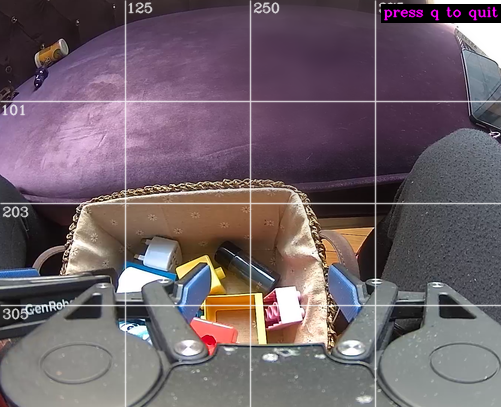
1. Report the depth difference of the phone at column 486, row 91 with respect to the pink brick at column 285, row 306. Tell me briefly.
Around 5.6 cm deeper.
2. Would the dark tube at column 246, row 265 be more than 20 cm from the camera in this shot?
Yes
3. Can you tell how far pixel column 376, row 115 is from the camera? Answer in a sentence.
That's 27.8 cm.
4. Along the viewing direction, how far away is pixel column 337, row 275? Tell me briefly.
Somewhere near 11.1 cm.
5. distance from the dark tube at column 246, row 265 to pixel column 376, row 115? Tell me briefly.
21.6 cm
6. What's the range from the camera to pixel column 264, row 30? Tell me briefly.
Around 39.7 cm.
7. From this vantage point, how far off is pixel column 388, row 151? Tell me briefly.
Roughly 25.5 cm.
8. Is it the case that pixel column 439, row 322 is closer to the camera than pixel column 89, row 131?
Yes
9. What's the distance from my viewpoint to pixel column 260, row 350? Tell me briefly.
5.8 cm from the camera.
